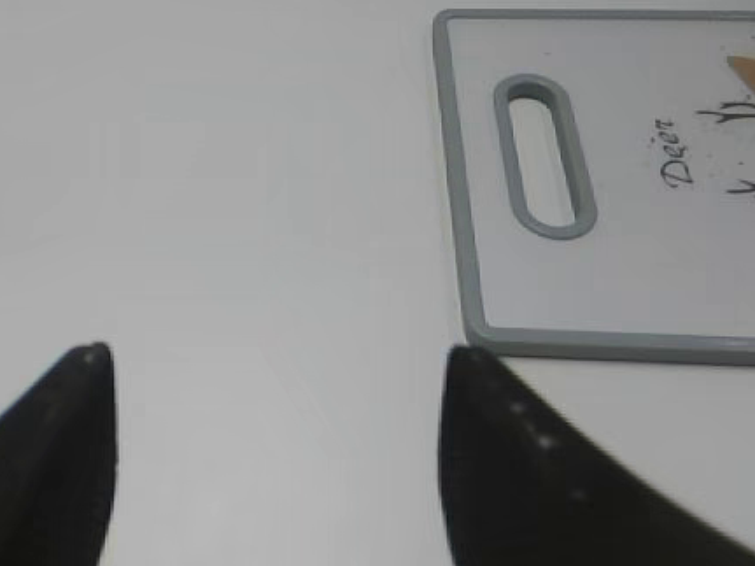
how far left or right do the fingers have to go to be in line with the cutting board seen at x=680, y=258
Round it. 0.19 m right
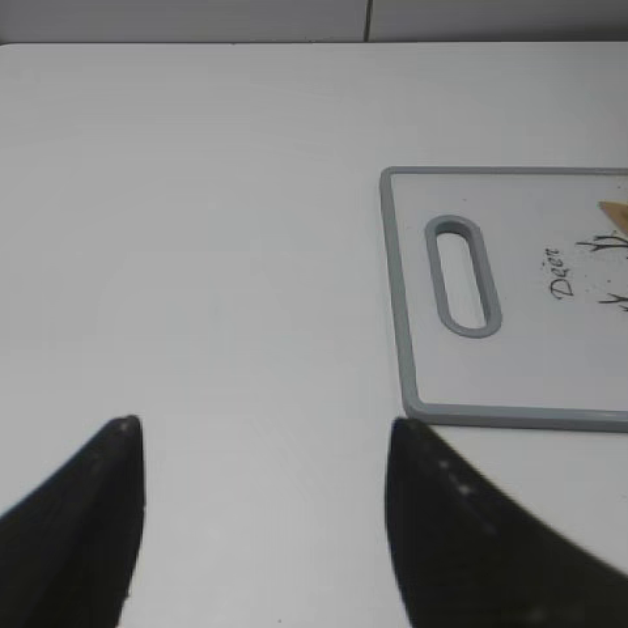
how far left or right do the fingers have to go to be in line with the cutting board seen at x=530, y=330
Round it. 0.17 m right
